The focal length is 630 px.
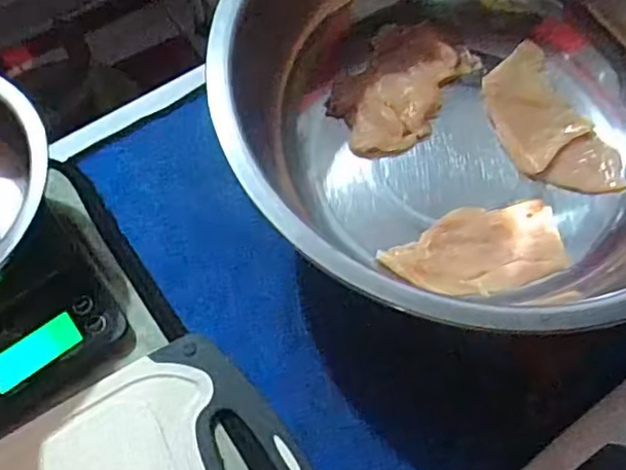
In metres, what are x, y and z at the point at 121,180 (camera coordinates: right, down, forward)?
(-0.156, -0.045, 0.514)

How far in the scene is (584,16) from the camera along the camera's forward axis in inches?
19.52

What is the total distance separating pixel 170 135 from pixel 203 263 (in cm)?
12.1

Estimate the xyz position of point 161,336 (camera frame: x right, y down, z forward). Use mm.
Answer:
(-111, 75, 463)

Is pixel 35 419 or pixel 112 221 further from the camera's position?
pixel 112 221

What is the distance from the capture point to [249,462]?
425mm

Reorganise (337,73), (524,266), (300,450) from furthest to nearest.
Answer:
(337,73), (524,266), (300,450)

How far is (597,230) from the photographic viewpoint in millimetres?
484

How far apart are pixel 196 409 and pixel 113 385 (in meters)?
0.063

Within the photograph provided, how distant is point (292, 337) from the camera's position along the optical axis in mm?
449

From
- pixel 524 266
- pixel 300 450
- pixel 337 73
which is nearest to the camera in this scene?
pixel 300 450

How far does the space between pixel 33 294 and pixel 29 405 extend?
79 millimetres

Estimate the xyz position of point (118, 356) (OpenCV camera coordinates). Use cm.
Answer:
(-14.0, 8.8, 45.5)

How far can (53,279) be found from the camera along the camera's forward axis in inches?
18.41

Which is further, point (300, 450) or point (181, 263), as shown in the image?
point (181, 263)

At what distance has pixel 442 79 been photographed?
54.7 cm

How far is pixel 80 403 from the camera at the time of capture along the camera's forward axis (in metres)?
0.439

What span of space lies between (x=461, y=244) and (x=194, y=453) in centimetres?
24.4

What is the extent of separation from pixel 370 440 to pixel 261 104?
252mm

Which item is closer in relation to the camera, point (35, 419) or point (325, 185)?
point (35, 419)

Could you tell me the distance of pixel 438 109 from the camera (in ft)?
1.764

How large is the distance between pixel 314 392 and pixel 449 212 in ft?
0.577

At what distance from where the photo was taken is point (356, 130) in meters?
0.525
